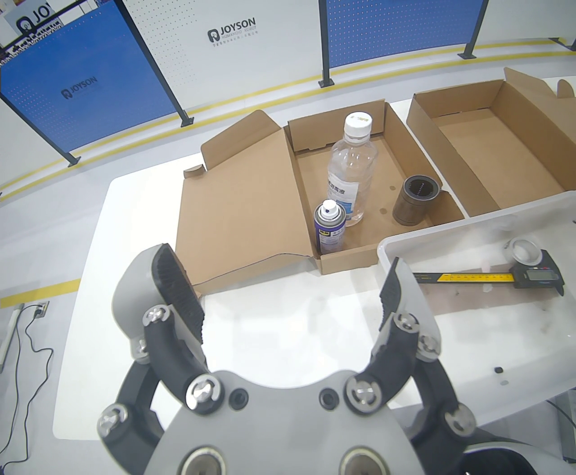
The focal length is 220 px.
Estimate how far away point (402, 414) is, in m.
0.25
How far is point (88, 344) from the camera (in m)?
0.38
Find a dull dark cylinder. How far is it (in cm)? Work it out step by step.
Position in the image: (420, 190)
Opposite edges: (400, 223), (428, 177)
Span in the image = sqrt((428 - 400)^2 + (223 - 177)^2) = 54 px
Real span: about 8.1 cm
Depth = focal length * real span / span in the image = 220 * 8.1 / 54 = 33.0 cm
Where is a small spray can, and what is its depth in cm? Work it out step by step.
Position in the image: (329, 215)
Opposite edges: (315, 226), (344, 226)
Span in the image = 344 - 315 = 29 px
Real span: about 4.0 cm
Depth = focal length * real span / span in the image = 220 * 4.0 / 29 = 30.3 cm
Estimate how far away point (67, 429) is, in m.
0.31
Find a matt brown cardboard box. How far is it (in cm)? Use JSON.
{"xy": [245, 223], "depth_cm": 38.3}
